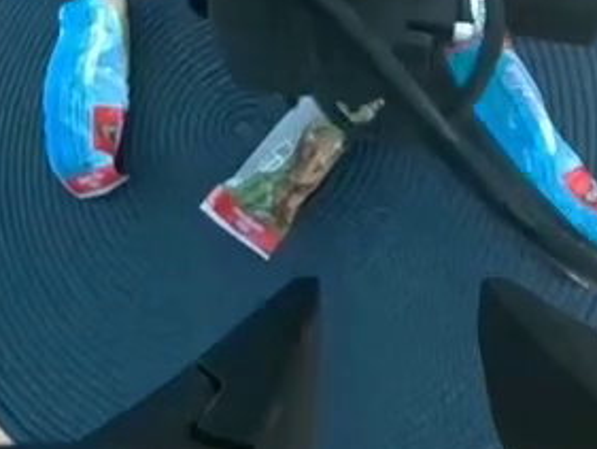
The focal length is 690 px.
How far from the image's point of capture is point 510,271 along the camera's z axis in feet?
1.002

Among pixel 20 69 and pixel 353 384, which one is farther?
pixel 20 69

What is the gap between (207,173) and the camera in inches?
13.76

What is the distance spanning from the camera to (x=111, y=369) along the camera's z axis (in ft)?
1.121

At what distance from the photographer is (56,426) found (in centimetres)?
34.3

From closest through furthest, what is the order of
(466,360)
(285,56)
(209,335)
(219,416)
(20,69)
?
(219,416)
(285,56)
(466,360)
(209,335)
(20,69)

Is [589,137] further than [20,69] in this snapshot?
No

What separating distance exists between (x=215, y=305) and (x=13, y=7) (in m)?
0.215

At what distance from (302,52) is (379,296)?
15.9cm

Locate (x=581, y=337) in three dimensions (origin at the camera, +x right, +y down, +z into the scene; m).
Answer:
(0.034, 0.013, 0.081)

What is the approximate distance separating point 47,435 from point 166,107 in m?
0.172

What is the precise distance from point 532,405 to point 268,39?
129 mm

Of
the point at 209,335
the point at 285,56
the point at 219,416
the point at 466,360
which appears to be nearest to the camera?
the point at 219,416

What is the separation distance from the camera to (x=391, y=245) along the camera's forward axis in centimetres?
32.1

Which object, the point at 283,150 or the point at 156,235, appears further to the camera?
the point at 156,235

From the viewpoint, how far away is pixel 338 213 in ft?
1.081

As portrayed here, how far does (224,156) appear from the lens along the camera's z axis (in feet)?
1.144

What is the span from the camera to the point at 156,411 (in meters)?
0.066

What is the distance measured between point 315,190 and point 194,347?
9.4 centimetres

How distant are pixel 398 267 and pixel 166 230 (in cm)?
11.7

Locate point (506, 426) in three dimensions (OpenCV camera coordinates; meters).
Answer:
(0.028, 0.027, 0.093)

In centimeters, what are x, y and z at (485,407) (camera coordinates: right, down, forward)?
(8.1, 7.9, 29.8)

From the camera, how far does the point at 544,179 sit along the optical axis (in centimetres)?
28.8
